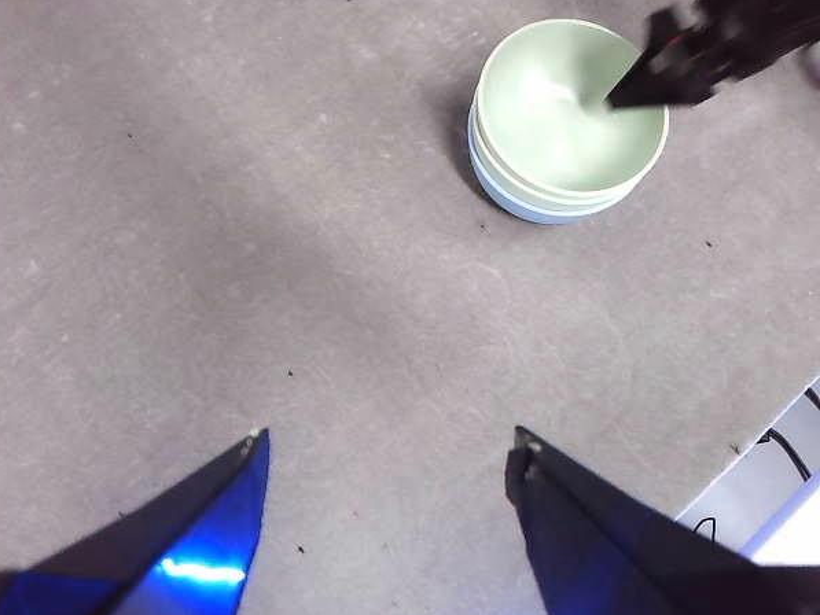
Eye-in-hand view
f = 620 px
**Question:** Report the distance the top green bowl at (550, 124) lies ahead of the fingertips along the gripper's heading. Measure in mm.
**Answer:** Roughly 416 millimeters.

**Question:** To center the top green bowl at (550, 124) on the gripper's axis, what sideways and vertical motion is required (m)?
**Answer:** It's 0.129 meters to the right and 0.046 meters up.

